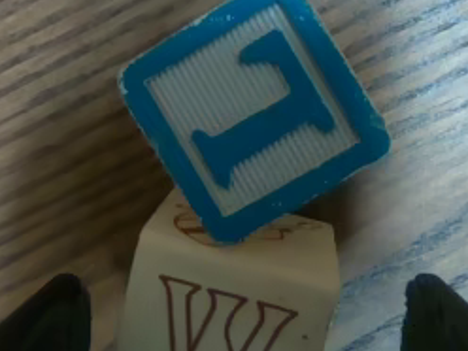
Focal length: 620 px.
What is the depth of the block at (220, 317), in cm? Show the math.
Actual size ~ 2.9 cm
Endpoints: (127, 298), (322, 339)
Size in pixels = sqrt((322 - 127)**2 + (339 - 298)**2) = 199 px
Depth = focal length * actual size / size in pixels = 620 * 2.9 / 199 = 9.0 cm
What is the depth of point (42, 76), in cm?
12.0
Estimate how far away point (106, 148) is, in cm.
12.0
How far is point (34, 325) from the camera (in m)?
0.076
